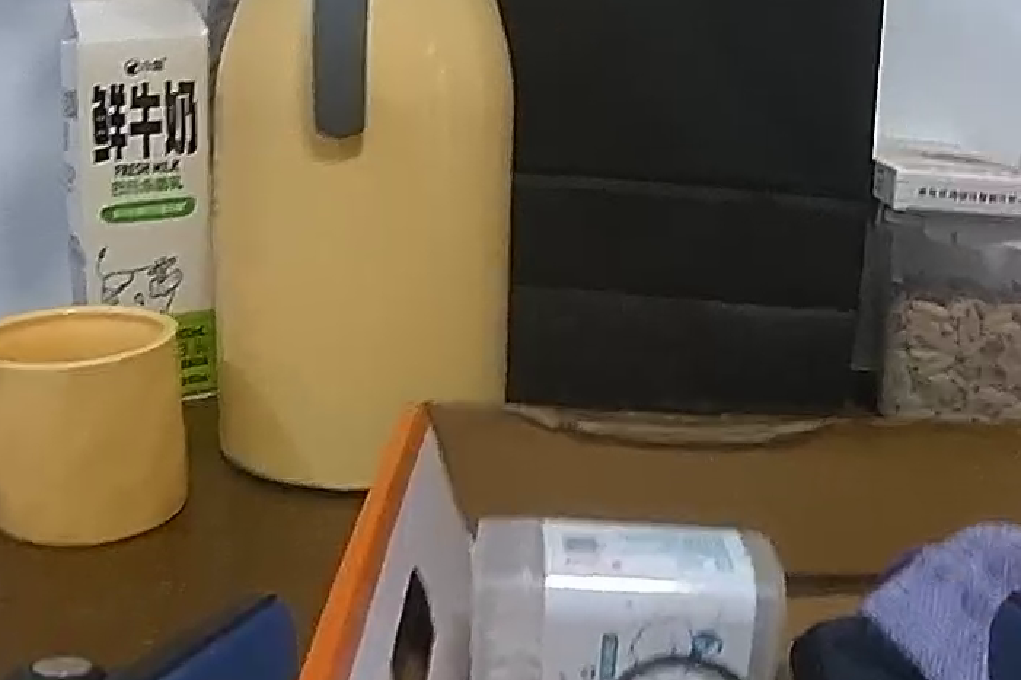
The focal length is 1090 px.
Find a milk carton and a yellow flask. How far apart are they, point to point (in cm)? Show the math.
Milk carton: pixel (142, 190), depth ≈ 51.6 cm
Yellow flask: pixel (359, 232), depth ≈ 43.6 cm
Offset across the image ≈ 14.5 cm
Depth offset = 51.6 − 43.6 = 8.0 cm
Distance = √(offset across the image² + depth offset²) = √(14.5² + 8.0²) = 16.6 cm
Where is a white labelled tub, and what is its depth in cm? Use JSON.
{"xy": [624, 626], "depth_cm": 27.5}
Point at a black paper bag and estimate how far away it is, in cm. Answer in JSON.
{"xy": [694, 118], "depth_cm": 57.4}
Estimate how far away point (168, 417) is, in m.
0.416
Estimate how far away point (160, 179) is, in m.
0.520
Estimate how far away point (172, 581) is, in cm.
37.4
